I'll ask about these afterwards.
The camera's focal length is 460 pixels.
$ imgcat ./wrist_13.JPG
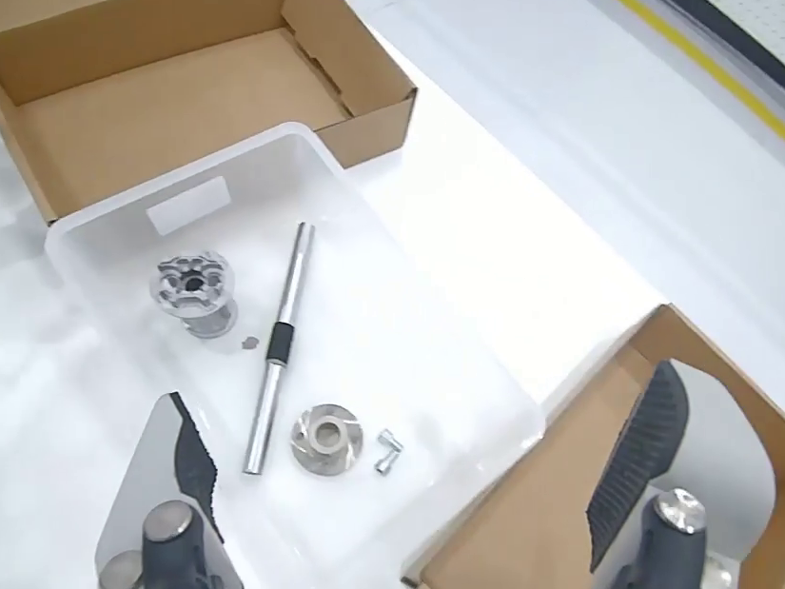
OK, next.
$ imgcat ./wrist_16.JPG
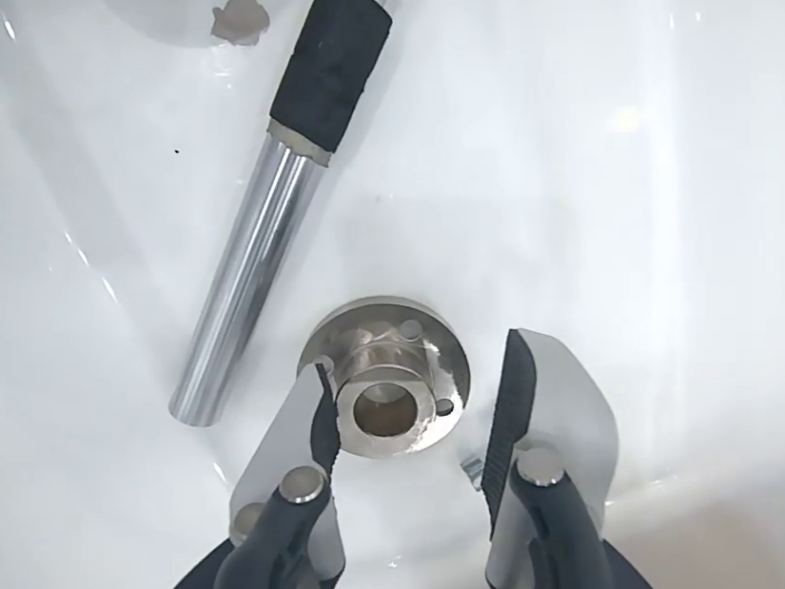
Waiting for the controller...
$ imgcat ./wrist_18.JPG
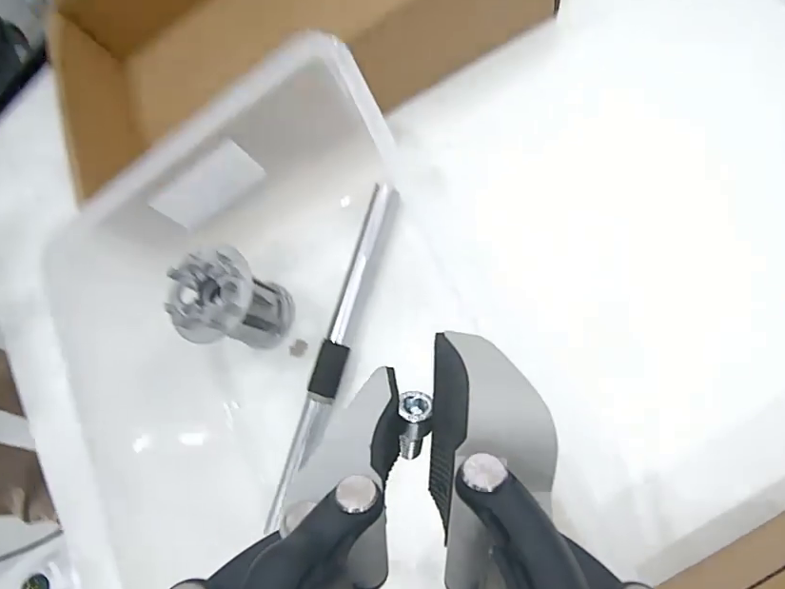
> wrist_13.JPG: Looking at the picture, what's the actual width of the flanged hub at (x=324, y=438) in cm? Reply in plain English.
5.4 centimeters wide.
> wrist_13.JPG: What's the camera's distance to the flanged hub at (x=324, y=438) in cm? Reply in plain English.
34.9 centimeters or so.
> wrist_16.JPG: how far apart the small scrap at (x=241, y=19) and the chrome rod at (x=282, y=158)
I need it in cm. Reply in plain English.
My estimate is 3.8 centimeters.
